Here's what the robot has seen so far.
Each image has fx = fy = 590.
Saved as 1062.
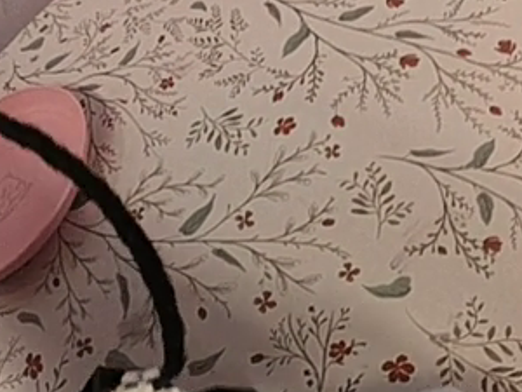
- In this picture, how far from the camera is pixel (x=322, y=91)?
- approximately 439 millimetres
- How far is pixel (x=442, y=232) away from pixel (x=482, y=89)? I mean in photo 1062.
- approximately 119 millimetres
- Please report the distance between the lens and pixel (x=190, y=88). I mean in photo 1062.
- approximately 487 millimetres
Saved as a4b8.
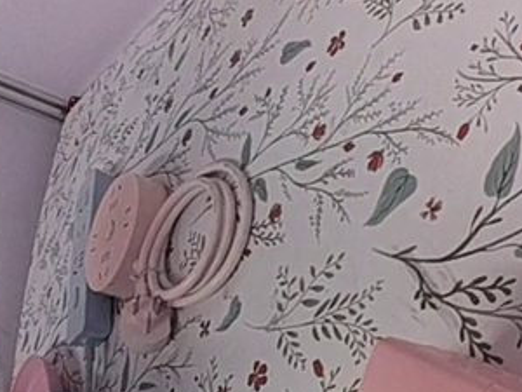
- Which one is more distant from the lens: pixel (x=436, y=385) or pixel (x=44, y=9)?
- pixel (x=44, y=9)
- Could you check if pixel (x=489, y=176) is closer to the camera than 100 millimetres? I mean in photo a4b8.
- no
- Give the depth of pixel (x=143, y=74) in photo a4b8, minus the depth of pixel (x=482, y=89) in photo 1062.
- 248 millimetres
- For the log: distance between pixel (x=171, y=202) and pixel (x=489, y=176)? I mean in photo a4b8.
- approximately 257 millimetres
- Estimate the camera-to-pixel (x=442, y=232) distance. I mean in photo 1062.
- approximately 347 millimetres
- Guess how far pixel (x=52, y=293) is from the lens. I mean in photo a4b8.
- approximately 664 millimetres
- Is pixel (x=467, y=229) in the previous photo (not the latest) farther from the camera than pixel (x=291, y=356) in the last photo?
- yes
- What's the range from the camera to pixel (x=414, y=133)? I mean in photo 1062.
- approximately 393 millimetres
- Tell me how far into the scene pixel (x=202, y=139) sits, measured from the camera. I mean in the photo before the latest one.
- approximately 450 millimetres
